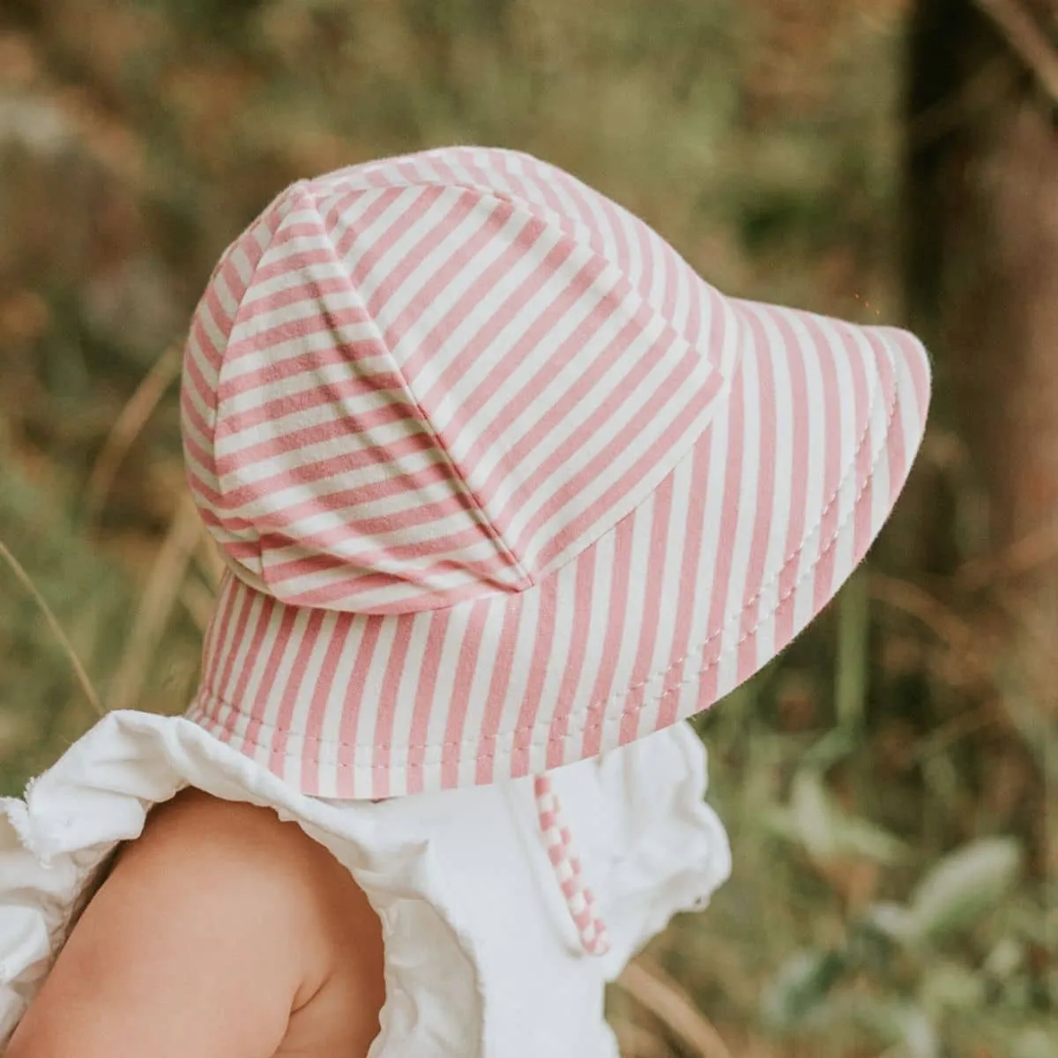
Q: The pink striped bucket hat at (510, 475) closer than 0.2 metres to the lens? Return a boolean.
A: False
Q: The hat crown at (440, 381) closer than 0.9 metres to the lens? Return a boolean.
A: True
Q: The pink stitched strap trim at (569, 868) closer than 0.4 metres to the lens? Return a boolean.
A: False
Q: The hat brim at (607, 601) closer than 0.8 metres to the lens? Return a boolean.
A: True
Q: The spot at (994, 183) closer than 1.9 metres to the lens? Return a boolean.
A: True
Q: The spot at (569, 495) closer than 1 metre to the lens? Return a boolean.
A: True
